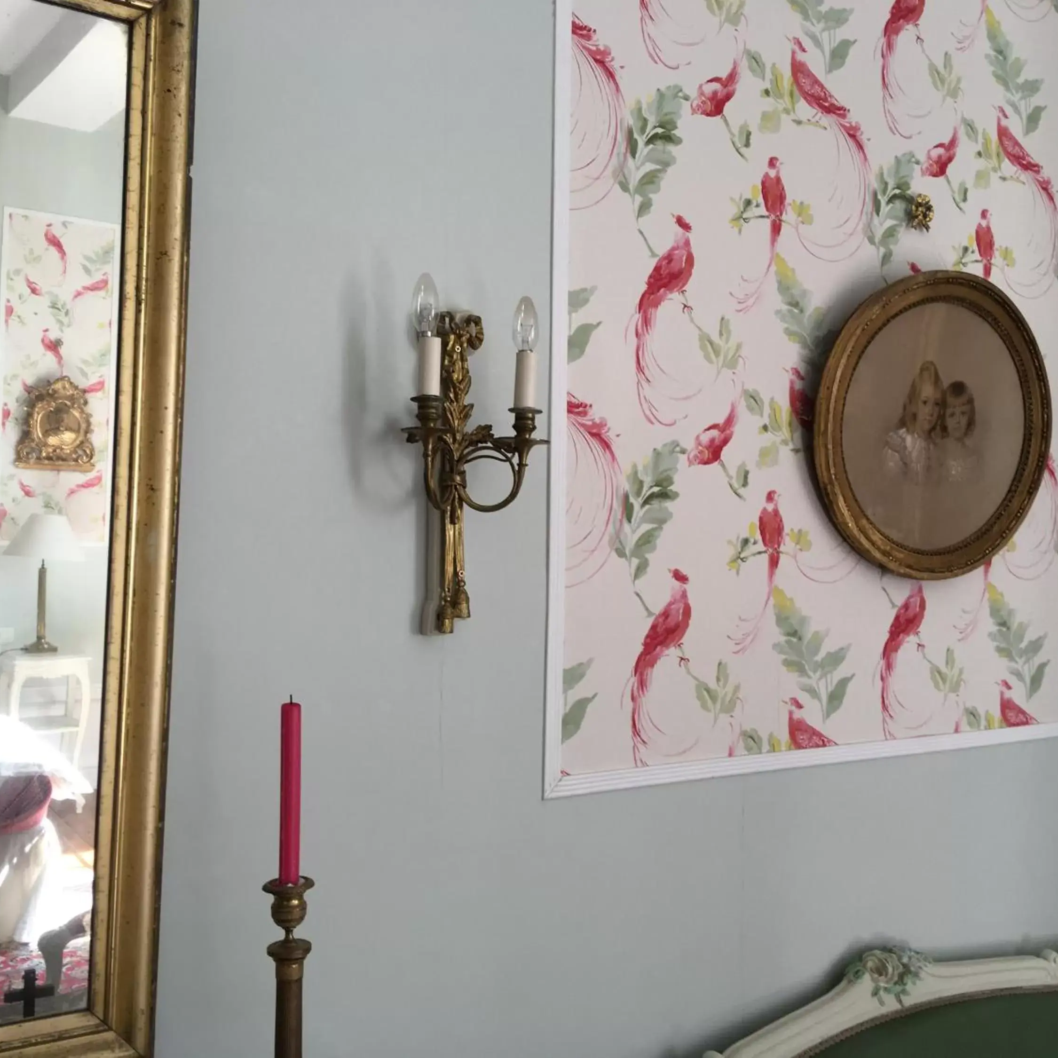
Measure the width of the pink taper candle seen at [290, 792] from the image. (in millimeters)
Somewhere near 22 millimeters.
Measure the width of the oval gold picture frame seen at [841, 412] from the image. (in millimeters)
Somewhere near 388 millimeters.
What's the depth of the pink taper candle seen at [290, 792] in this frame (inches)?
I'd say 67.5 inches.
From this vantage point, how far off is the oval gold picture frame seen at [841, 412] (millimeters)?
Looks like 2433 millimeters.
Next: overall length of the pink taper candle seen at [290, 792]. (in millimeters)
Around 207 millimeters long.
